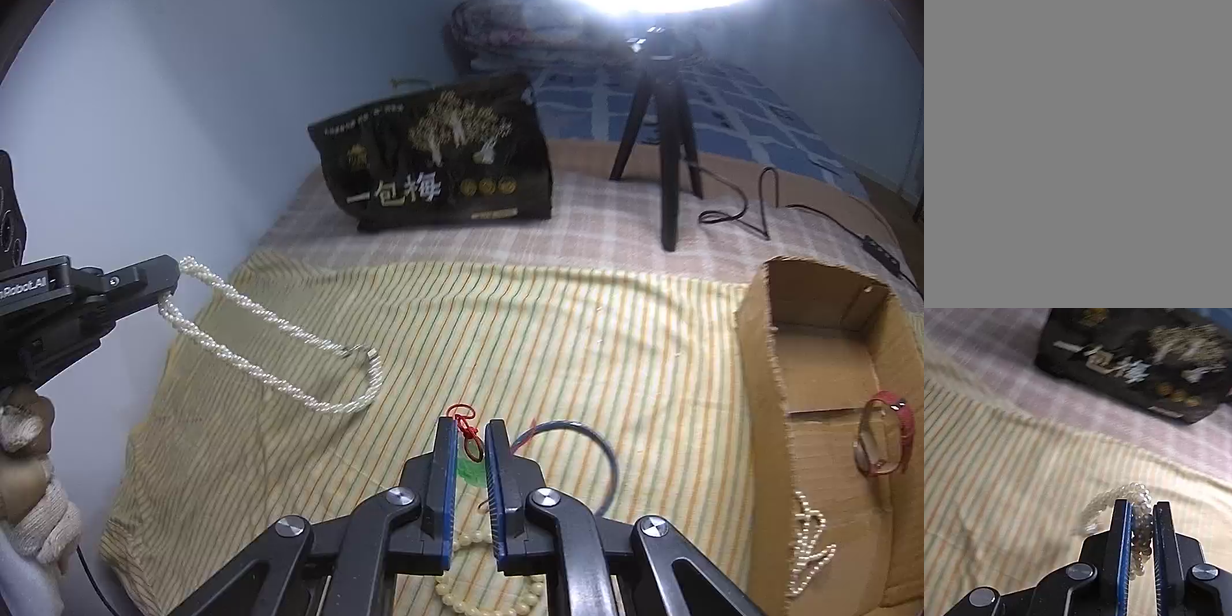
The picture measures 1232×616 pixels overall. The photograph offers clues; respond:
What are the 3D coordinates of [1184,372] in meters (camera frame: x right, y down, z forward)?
(0.123, -0.105, 0.343)

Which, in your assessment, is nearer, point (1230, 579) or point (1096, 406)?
point (1230, 579)

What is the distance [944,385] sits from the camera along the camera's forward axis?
1.002 ft

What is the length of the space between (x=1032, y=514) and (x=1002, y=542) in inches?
1.56

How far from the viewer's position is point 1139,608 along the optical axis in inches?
10.58

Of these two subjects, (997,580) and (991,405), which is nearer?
(997,580)

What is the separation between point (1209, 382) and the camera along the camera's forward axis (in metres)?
0.346

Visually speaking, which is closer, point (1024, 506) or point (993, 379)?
point (1024, 506)

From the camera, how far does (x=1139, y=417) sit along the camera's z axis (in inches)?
15.17

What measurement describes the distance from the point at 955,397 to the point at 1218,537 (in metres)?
0.327

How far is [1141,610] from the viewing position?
26.8cm

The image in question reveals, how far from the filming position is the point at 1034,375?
0.359 m

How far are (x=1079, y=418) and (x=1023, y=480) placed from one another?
10.3 cm

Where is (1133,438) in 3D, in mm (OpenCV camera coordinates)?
(64, -27, 364)

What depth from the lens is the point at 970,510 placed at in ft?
0.857

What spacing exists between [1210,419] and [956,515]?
14.45 inches

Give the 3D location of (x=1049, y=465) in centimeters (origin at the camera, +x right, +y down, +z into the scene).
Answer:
(-2.9, 0.4, 30.8)

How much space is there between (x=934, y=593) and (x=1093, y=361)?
0.284 m

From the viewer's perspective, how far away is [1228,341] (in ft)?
0.983

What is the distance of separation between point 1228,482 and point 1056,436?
0.232 metres

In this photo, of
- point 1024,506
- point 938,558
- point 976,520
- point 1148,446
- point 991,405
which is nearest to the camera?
point 938,558

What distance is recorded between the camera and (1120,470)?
33.3cm

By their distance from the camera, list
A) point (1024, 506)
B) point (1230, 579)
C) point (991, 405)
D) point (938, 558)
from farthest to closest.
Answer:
1. point (991, 405)
2. point (1024, 506)
3. point (938, 558)
4. point (1230, 579)
